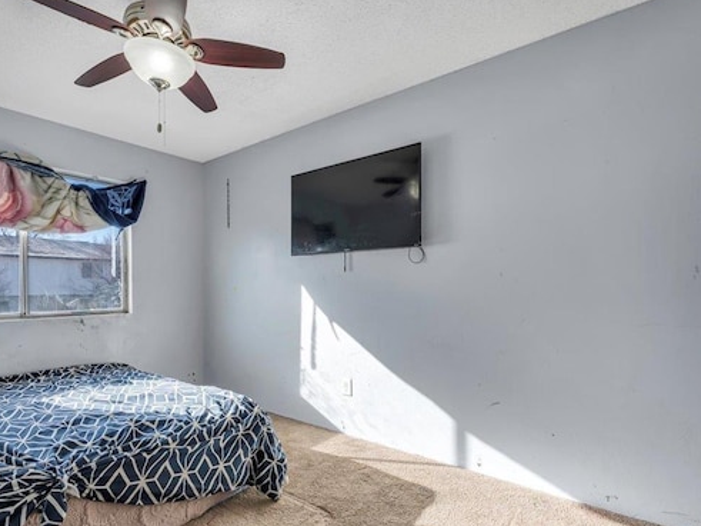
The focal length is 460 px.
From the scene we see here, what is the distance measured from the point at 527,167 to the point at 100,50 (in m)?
2.24

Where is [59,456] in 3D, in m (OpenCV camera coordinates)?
(-1.13, 0.75, 1.73)

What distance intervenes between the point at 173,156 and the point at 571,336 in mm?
3291

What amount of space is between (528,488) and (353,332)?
129cm

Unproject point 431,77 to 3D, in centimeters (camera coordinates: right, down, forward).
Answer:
(46, -107, 270)

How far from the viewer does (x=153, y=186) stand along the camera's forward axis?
12.2 feet

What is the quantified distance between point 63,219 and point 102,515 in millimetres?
2073

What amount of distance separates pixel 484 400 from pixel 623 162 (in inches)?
52.8

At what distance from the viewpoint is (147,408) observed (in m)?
2.21

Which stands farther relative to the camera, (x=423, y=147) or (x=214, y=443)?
(x=423, y=147)

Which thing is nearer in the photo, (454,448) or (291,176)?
(454,448)

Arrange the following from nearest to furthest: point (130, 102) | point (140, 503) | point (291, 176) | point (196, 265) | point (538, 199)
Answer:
point (140, 503), point (538, 199), point (130, 102), point (291, 176), point (196, 265)

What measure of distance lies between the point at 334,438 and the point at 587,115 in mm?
2356

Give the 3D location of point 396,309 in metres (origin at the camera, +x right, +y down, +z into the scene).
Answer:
(0.27, 0.28, 2.84)

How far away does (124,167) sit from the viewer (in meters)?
3.53

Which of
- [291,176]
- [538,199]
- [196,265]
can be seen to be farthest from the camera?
[196,265]

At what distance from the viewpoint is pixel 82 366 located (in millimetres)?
3112

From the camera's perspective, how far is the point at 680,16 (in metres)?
2.05

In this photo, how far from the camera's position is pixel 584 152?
2.24 m

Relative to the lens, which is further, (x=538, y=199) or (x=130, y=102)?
(x=130, y=102)

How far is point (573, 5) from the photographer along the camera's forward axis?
2118 mm

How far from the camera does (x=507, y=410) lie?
2437 millimetres

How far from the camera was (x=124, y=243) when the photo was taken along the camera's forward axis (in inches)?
139
